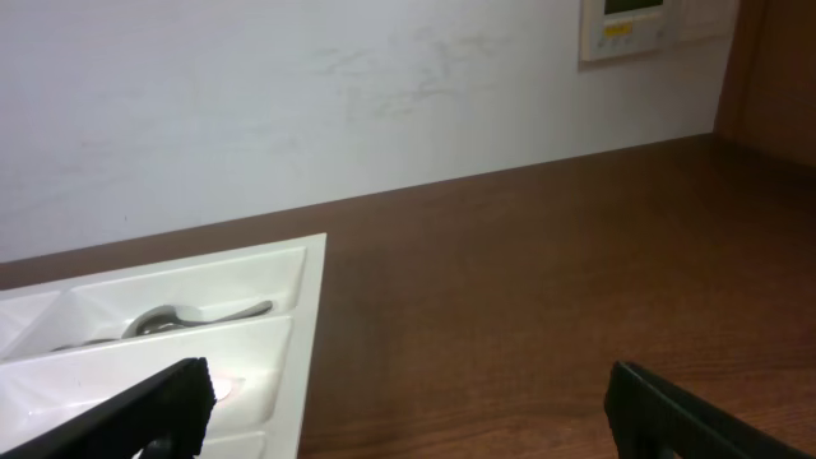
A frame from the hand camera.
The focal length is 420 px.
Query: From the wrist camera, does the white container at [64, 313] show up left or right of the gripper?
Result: left
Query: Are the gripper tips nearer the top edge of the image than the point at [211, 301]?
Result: no
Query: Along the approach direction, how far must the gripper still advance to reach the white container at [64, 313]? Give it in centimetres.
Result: 25.1 centimetres
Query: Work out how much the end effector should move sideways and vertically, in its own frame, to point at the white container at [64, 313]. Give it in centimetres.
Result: left 32.9 centimetres; down 16.7 centimetres
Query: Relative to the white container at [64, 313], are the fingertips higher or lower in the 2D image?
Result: lower
